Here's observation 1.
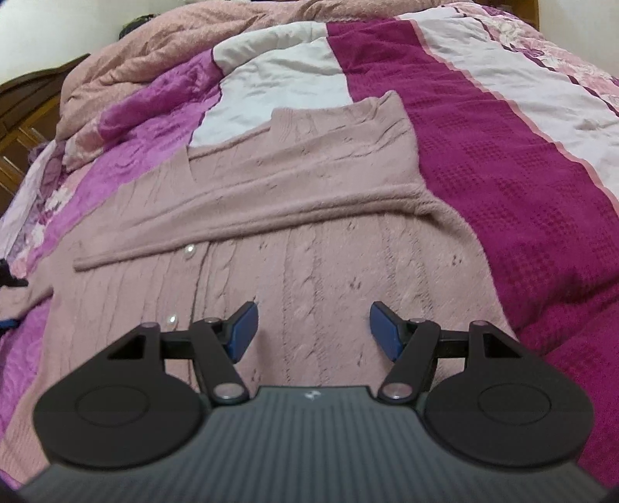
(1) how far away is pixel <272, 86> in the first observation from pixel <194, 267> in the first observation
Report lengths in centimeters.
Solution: 42.3 centimetres
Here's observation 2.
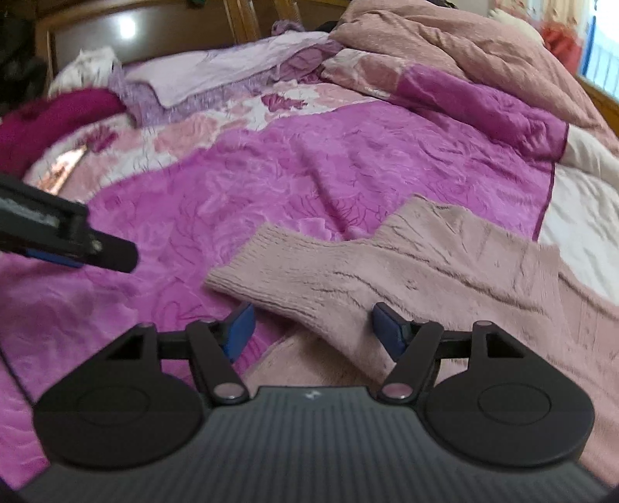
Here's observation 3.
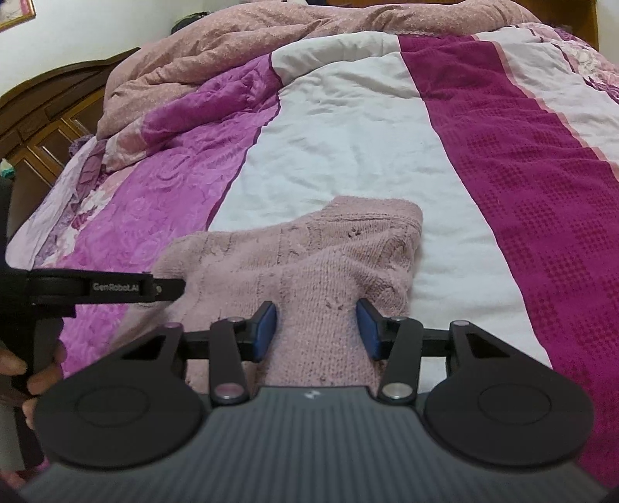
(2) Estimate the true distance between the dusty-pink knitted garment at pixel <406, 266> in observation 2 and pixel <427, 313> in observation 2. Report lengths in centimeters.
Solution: 4.1 centimetres
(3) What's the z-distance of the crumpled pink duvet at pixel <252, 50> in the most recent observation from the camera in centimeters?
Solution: 64.0 centimetres
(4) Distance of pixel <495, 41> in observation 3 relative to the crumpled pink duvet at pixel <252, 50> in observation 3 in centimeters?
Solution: 59.1 centimetres
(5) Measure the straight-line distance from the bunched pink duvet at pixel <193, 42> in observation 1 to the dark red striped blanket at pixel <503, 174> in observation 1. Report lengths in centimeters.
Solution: 84.6 centimetres
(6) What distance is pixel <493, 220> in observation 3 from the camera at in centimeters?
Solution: 20.6 centimetres
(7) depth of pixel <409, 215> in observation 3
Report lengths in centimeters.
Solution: 17.8 centimetres
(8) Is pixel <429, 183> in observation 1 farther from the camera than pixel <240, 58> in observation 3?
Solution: no
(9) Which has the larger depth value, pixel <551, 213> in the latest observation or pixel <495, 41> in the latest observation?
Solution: pixel <495, 41> in the latest observation
